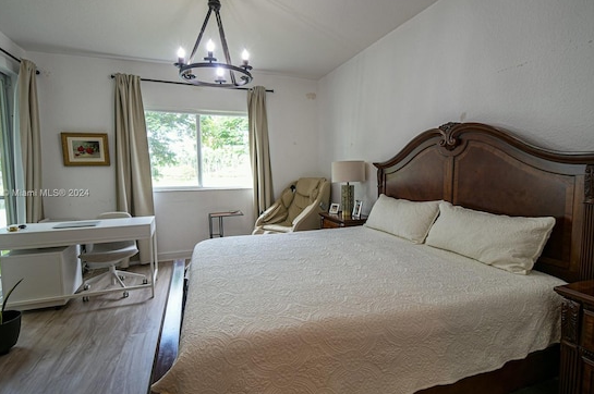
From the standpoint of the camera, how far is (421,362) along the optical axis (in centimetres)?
121

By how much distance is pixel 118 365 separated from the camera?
194cm

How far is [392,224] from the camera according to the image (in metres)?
2.52

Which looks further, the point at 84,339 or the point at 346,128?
the point at 346,128

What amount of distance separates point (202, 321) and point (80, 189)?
3.51m

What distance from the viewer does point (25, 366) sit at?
6.35 feet

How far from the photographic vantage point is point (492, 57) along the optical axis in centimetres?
208

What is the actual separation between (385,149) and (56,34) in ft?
11.8

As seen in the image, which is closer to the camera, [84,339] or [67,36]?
[84,339]

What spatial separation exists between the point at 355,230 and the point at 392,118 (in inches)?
49.1

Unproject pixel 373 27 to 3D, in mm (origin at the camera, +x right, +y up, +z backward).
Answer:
(756, 1671, -2909)

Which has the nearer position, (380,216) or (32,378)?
(32,378)

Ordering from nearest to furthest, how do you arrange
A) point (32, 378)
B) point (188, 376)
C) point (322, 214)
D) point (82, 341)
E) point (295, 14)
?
point (188, 376), point (32, 378), point (82, 341), point (295, 14), point (322, 214)

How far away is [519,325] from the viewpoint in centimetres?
136

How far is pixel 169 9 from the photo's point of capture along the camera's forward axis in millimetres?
2560

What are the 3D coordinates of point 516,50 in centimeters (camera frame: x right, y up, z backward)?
(144, 96, -193)

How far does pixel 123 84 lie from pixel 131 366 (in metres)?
3.22

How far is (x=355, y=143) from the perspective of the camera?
3.73 meters

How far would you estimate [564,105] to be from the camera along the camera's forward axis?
1693 millimetres

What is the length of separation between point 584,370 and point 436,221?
109cm

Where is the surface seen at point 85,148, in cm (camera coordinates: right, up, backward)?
(-261, 60, -369)

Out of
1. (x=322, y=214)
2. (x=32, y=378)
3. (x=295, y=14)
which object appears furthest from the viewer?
(x=322, y=214)

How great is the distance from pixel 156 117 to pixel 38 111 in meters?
1.23
